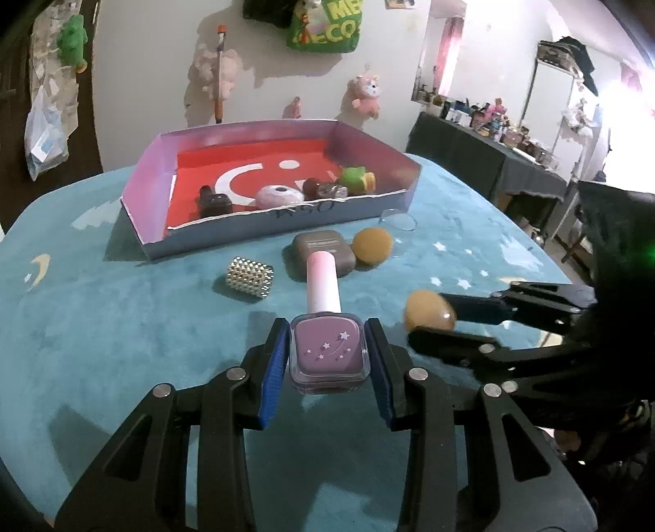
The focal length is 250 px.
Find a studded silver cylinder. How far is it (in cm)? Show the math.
Position in the image: (250, 276)
Edges: (226, 270), (271, 283)
Span in the image = sqrt((271 - 226)**2 + (283 - 270)**2) = 47 px
Actual span ~ 3.5 cm
Depth = focal length * actual span / span in the image = 250 * 3.5 / 47 = 18.6 cm
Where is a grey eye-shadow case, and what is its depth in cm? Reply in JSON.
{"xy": [325, 240], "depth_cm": 22.1}
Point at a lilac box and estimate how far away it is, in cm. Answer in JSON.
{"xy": [352, 209], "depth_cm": 26.1}
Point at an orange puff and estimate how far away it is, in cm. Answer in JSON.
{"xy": [428, 315], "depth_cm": 14.2}
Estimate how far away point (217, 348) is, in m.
0.151
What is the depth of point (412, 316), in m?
0.144
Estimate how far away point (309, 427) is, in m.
0.122
